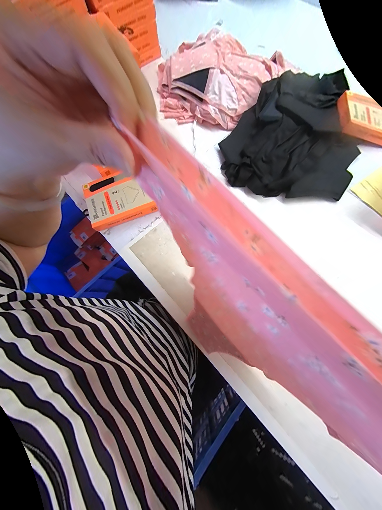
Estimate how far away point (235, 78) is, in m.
0.456
